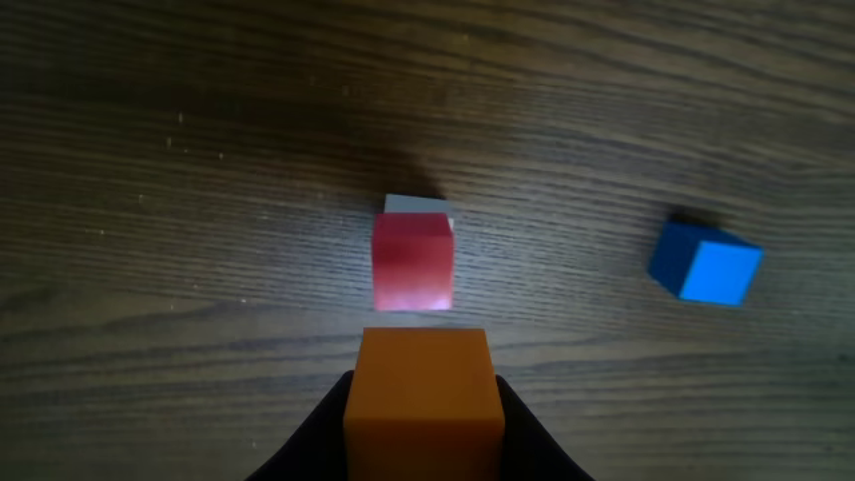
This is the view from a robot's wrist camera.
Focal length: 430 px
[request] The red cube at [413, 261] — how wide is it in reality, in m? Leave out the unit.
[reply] 0.025
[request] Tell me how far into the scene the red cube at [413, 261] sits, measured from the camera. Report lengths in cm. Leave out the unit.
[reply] 13.4
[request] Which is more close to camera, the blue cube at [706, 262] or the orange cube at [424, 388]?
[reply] orange cube
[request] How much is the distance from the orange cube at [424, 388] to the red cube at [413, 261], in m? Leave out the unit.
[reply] 0.064
